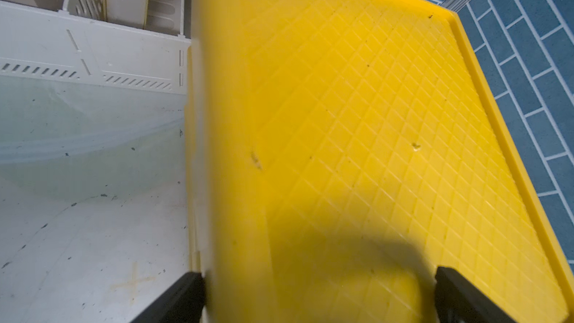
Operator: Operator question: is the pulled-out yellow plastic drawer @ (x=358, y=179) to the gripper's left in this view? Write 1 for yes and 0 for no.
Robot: 0
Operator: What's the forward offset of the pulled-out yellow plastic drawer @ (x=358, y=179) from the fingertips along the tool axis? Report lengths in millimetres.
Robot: Approx. 13 mm.
